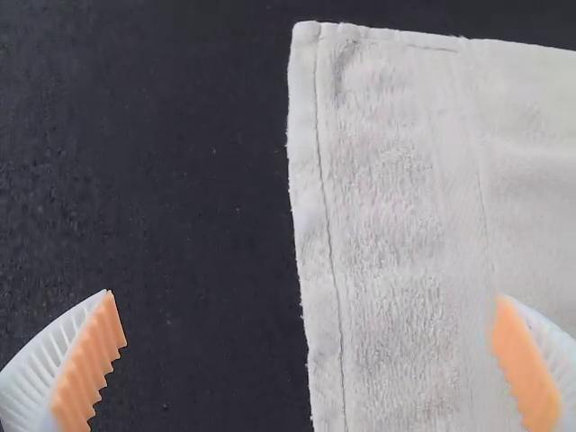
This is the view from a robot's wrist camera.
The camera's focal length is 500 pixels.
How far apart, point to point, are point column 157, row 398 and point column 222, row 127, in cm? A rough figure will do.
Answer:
Around 12cm.
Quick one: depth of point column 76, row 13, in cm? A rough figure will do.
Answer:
Around 23cm.
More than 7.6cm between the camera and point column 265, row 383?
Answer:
Yes.
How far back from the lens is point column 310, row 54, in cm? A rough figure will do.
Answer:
Around 23cm.
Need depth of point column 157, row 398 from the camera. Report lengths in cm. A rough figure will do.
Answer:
Around 18cm.
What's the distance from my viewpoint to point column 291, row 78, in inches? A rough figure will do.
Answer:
Around 9in.
